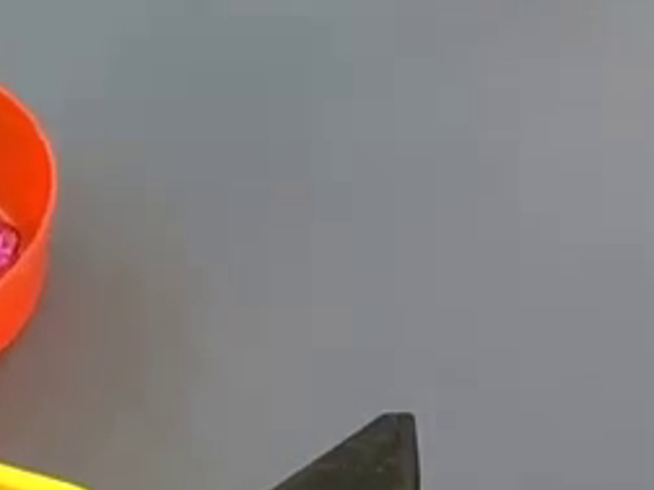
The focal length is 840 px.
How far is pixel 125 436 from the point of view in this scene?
27.3 cm

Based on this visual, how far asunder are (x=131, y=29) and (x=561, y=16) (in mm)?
212

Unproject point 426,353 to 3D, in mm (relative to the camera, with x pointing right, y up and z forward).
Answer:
(36, -39, 302)

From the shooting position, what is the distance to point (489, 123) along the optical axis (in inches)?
15.08

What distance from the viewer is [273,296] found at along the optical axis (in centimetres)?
31.1

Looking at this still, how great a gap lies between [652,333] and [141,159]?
0.208 m

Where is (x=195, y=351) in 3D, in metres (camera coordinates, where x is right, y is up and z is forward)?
(-0.042, -0.036, 0.294)

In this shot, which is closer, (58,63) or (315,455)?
(315,455)

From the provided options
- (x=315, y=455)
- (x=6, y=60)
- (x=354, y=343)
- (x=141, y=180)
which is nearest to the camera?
(x=315, y=455)

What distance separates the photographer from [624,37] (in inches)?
17.32

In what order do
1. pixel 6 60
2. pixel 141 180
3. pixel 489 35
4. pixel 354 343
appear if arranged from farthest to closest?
pixel 489 35, pixel 6 60, pixel 141 180, pixel 354 343

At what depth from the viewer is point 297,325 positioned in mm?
305

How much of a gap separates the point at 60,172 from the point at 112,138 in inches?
0.96

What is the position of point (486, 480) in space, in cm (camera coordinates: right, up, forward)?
(5.2, -7.8, 27.2)

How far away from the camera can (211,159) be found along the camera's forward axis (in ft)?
1.146

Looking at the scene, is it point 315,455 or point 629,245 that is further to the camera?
point 629,245

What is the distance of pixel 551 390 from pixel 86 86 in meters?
0.218

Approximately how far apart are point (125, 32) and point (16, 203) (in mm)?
115

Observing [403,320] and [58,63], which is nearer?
[403,320]

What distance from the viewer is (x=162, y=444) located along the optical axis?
0.272m

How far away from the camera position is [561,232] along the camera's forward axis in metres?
0.347

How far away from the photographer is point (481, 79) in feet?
1.318

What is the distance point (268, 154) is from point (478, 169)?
8.7 cm
